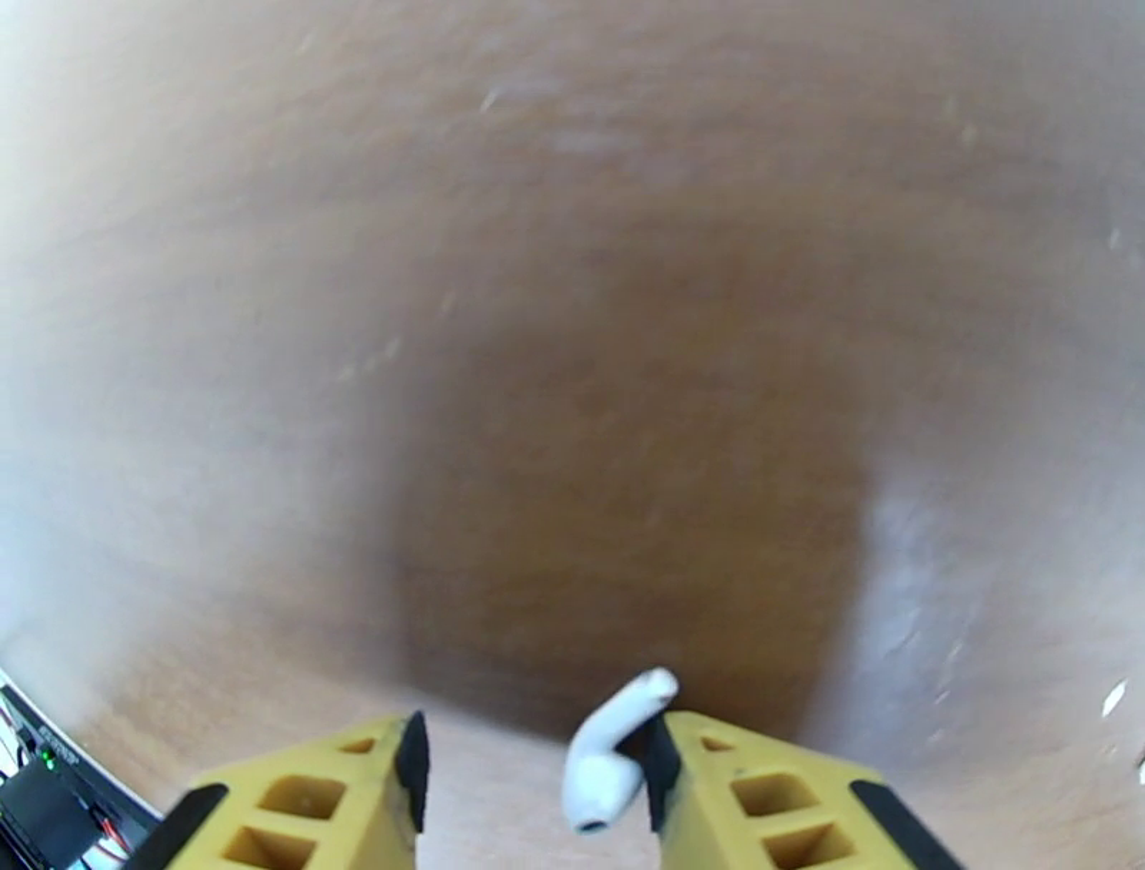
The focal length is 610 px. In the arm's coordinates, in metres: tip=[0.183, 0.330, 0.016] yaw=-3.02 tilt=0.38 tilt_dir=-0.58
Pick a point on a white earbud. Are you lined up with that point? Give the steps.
White earbud: at (601, 780)
Where the gripper would land: (570, 720)
Error right in the image ≈ 0.007 m
Error up in the image ≈ -0.008 m
Image right, in the arm's axes = (cos(yaw), sin(yaw)) = (cos(-3.02), sin(-3.02)) = (-0.993, -0.121)
Image up, in the arm's axes = (-sin(yaw), cos(yaw)) = (0.121, -0.993)
Move = error right * image right + error up * image up = 0.007 * (-0.993, -0.121) + (-0.008) * (0.121, -0.993) = (-0.008, 0.007) m
Target = tip + move = (0.183, 0.330) + (-0.008, 0.007) = (0.175, 0.337) m
Distance to move = sqrt((-0.008)^2 + 0.007^2) = 0.011 m
Lined up (within 0.02 m)? 0.011 < 0.02, so yes
